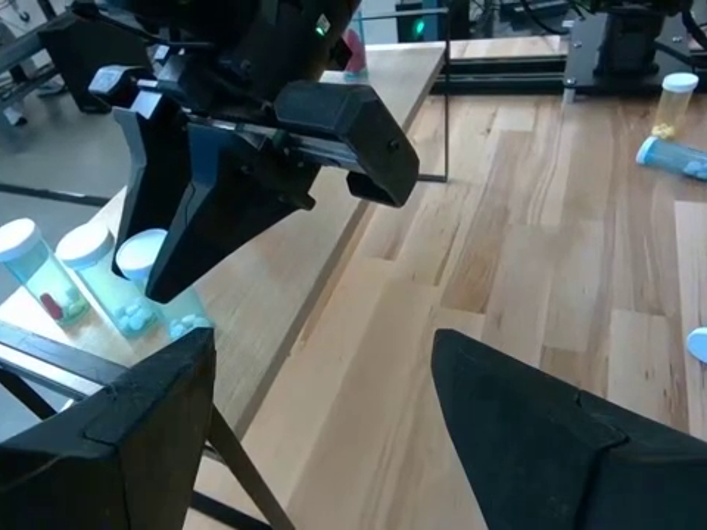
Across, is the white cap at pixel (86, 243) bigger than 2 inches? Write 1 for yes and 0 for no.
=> 0
